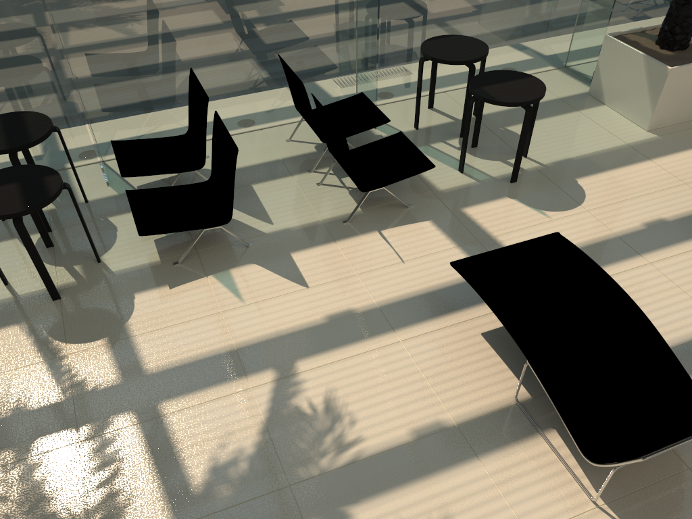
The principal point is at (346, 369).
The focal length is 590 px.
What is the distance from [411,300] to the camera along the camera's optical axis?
458 cm

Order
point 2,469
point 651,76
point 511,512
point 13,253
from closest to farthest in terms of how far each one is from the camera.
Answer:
point 511,512, point 2,469, point 13,253, point 651,76

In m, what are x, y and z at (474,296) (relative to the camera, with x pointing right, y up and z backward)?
(1.00, 0.57, -4.60)

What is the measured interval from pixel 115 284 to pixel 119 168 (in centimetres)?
122

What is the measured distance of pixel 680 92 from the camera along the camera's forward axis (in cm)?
607

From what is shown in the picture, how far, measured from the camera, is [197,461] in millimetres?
3636

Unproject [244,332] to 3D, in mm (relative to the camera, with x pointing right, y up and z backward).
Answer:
(-755, 270, -4372)

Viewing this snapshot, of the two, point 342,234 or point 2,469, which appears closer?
point 2,469

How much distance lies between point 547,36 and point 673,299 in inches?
165

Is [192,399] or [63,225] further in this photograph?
[63,225]

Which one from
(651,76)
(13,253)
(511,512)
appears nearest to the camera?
(511,512)

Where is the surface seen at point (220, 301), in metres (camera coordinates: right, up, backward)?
(-0.98, 0.53, -4.60)

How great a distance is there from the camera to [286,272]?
190 inches

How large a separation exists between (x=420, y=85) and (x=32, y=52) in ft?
11.9

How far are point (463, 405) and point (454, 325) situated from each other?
2.47ft

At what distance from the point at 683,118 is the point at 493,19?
7.68ft

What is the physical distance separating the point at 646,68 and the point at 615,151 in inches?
36.9

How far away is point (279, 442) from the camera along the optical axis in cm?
372

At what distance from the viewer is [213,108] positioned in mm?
6085

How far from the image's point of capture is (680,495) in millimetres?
3437

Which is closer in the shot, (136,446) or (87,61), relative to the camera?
(136,446)

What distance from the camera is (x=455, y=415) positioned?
12.6ft

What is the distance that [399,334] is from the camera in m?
4.34
